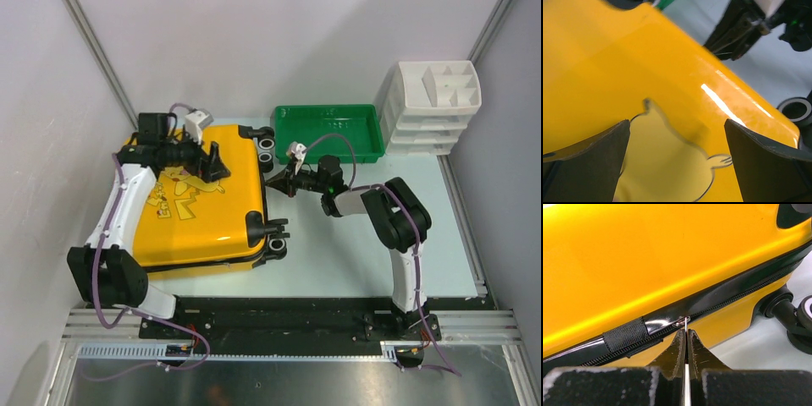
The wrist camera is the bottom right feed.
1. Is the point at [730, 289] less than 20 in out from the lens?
Yep.
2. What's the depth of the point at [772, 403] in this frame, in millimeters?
That's 30 mm.
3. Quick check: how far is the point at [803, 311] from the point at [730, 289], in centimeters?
My estimate is 10.2 cm.
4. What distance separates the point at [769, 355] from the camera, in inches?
9.4 in.
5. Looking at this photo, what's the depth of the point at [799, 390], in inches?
About 1.2 in from the camera.
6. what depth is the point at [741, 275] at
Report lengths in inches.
Around 6.7 in.
